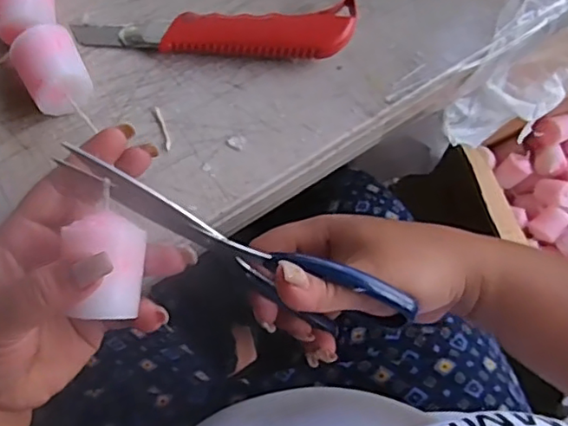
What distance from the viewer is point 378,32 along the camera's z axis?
39.7cm

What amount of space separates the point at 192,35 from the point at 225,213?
113 mm

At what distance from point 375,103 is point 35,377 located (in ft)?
0.840

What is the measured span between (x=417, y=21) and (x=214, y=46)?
0.142 meters

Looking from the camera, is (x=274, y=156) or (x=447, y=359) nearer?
(x=274, y=156)

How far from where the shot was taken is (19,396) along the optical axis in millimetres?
260

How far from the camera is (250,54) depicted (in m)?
0.364

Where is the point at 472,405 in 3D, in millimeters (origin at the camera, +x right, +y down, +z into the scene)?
(130, 135, 431)

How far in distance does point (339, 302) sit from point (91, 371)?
0.249 metres

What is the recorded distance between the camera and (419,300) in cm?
29.1

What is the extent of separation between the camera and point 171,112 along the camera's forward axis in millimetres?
352

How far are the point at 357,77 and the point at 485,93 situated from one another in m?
0.131

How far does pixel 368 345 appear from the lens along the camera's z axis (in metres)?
0.453

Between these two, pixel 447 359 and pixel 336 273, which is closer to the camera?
pixel 336 273

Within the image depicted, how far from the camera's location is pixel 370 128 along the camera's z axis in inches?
15.04

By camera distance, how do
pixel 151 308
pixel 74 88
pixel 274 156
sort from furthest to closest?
pixel 274 156 > pixel 74 88 > pixel 151 308

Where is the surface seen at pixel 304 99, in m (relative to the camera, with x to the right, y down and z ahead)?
(0.012, -0.072, 0.371)

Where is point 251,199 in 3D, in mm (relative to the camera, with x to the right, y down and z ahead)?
(-20, -8, 351)

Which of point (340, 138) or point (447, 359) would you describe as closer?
point (340, 138)

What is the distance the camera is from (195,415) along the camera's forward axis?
0.407 m

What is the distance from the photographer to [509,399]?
1.473 ft

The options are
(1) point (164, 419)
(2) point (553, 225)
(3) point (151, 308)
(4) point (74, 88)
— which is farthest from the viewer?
(2) point (553, 225)

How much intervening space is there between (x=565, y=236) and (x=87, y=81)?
722 millimetres
